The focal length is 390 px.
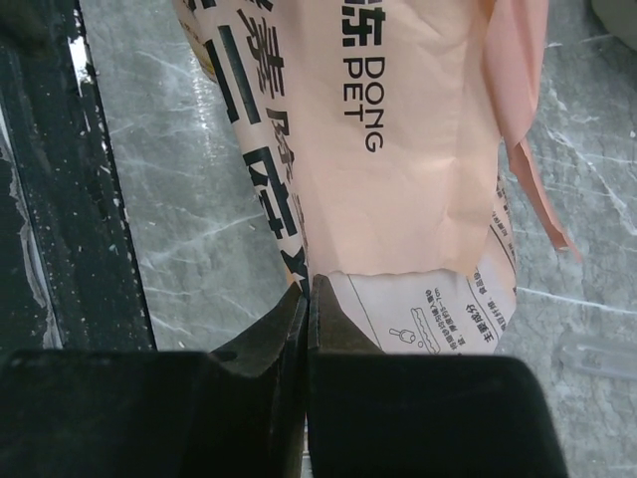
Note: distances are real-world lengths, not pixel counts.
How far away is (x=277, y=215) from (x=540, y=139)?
24.0cm

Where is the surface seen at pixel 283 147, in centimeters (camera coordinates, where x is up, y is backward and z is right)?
(2.7, -11.7, -1.3)

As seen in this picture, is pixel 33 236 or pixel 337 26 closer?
pixel 337 26

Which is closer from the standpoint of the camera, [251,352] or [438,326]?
[251,352]

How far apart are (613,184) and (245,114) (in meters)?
0.287

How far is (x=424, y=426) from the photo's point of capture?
0.030 m

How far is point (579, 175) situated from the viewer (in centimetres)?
27.7

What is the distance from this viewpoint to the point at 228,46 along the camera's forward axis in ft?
0.329

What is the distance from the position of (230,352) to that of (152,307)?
22.8 centimetres

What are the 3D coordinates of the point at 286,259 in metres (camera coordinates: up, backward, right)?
(-0.007, -0.115, -0.012)

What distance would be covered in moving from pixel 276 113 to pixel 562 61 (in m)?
0.249

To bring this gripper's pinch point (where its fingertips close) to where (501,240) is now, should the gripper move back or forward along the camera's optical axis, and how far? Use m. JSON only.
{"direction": "forward", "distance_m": 0.022}

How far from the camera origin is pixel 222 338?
0.283 m

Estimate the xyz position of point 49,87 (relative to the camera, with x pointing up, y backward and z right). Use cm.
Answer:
(10.0, -25.9, -18.5)

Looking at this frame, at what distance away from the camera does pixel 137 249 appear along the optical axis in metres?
0.274

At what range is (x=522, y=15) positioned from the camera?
4.57 inches

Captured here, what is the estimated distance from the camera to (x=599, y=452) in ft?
0.994

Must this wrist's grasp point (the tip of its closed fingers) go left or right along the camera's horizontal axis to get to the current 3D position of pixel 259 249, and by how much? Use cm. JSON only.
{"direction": "left", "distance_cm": 4.2}

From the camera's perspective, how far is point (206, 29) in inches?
3.94

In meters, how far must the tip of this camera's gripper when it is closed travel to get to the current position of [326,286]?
0.020

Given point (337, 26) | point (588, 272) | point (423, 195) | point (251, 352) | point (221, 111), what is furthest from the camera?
point (588, 272)

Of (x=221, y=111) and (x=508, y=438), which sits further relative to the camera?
(x=221, y=111)

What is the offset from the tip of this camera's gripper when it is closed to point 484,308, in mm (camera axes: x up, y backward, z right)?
(-13, -23, 75)

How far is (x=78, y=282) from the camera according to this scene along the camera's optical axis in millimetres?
274

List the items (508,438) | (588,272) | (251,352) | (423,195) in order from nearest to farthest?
(508,438) → (251,352) → (423,195) → (588,272)

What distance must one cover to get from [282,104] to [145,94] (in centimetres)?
18.6

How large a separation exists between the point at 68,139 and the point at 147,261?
0.319 ft
